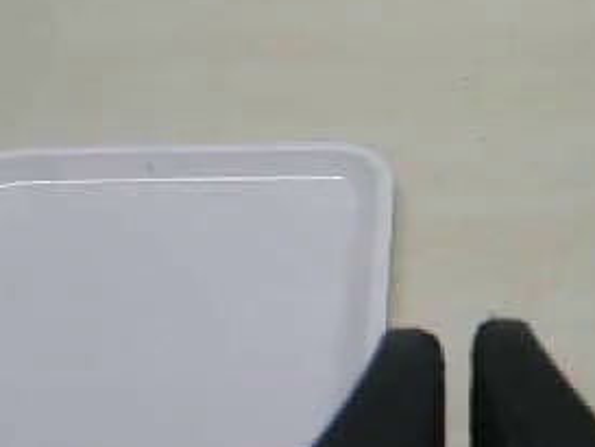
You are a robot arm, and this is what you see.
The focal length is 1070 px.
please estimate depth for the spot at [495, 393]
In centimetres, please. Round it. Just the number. 10
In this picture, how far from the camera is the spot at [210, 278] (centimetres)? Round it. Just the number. 46
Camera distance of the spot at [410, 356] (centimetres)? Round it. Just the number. 11
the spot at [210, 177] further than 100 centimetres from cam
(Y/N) N
